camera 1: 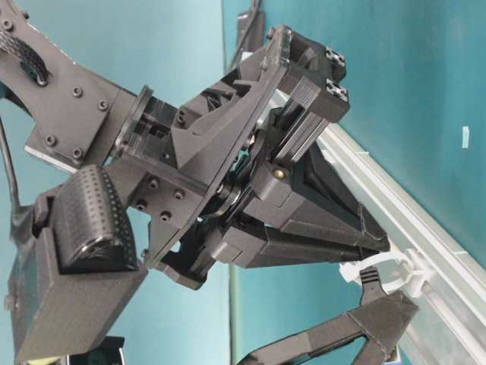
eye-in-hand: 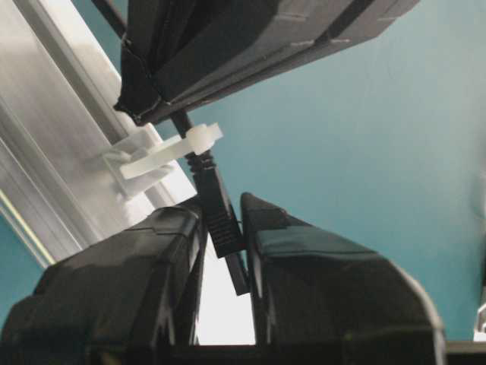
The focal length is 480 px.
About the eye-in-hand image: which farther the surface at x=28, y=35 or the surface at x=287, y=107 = surface at x=287, y=107
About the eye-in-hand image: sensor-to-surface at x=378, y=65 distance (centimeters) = 29.2
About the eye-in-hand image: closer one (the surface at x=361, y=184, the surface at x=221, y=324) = surface at x=221, y=324
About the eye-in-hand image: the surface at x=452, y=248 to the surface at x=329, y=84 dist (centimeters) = 13.5
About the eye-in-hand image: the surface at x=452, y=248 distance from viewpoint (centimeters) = 30.7
